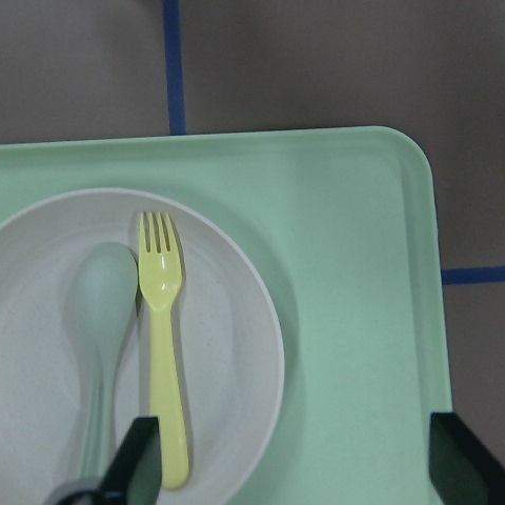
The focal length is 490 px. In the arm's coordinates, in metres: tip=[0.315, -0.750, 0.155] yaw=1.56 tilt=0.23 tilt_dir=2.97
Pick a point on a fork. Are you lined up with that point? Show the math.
Fork: at (166, 368)
Where the gripper would land: (271, 380)
Offset right in the picture ~ -0.061 m
Offset up in the picture ~ 0.006 m
Picture right, in the arm's axes = (cos(yaw), sin(yaw)) = (cos(1.56), sin(1.56)) = (0.011, 1.000)
Picture up, in the arm's axes = (-sin(yaw), cos(yaw)) = (-1.000, 0.011)
Move = offset right * picture right + offset up * picture up = -0.061 * (0.011, 1.000) + 0.006 * (-1.000, 0.011) = (-0.007, -0.061) m
New position = tip + move = (0.315, -0.750) + (-0.007, -0.061) = (0.308, -0.811) m
Length of the move = sqrt((-0.007)**2 + (-0.061)**2) = 0.061 m
Lined up (within 0.02 m)? 0.061 >= 0.02, so no
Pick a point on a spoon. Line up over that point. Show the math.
Spoon: at (101, 317)
Where the gripper would land: (271, 380)
Offset right in the picture ~ -0.096 m
Offset up in the picture ~ 0.038 m
Picture right, in the arm's axes = (cos(yaw), sin(yaw)) = (cos(1.56), sin(1.56)) = (0.011, 1.000)
Picture up, in the arm's axes = (-sin(yaw), cos(yaw)) = (-1.000, 0.011)
Move = offset right * picture right + offset up * picture up = -0.096 * (0.011, 1.000) + 0.038 * (-1.000, 0.011) = (-0.039, -0.096) m
New position = tip + move = (0.315, -0.750) + (-0.039, -0.096) = (0.276, -0.846) m
Length of the move = sqrt((-0.039)**2 + (-0.096)**2) = 0.104 m
Lined up to begin with (within 0.02 m)? 0.104 >= 0.02, so no
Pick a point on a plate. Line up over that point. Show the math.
Plate: at (234, 348)
Where the gripper would land: (271, 380)
Offset right in the picture ~ -0.021 m
Offset up in the picture ~ 0.017 m
Picture right, in the arm's axes = (cos(yaw), sin(yaw)) = (cos(1.56), sin(1.56)) = (0.011, 1.000)
Picture up, in the arm's axes = (-sin(yaw), cos(yaw)) = (-1.000, 0.011)
Move = offset right * picture right + offset up * picture up = -0.021 * (0.011, 1.000) + 0.017 * (-1.000, 0.011) = (-0.017, -0.021) m
New position = tip + move = (0.315, -0.750) + (-0.017, -0.021) = (0.298, -0.771) m
Length of the move = sqrt((-0.017)**2 + (-0.021)**2) = 0.027 m
Lined up to begin with (within 0.02 m)? 0.027 >= 0.02, so no
